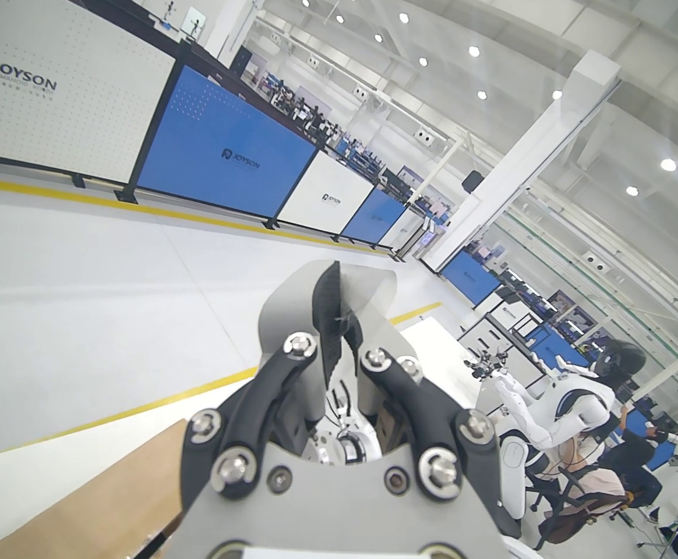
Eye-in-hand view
Find how much deeper point (106, 313) is than point (458, 411) in this image.
About 1.244 m

What depth would a depth sensor at the camera report for point (204, 229)?
About 2.453 m

If I'm looking through this camera, how far away is point (34, 340)?
About 1.037 m

I'm trying to tell which is farther from the camera, point (377, 355) or point (233, 124).
Point (233, 124)

Let me check the distance from point (233, 124) to point (106, 313).
About 1.679 m

If I'm looking through this camera, how far away is point (144, 499)?
About 0.349 m

What's the distance between point (204, 229) and point (458, 411)?
About 2.718 m

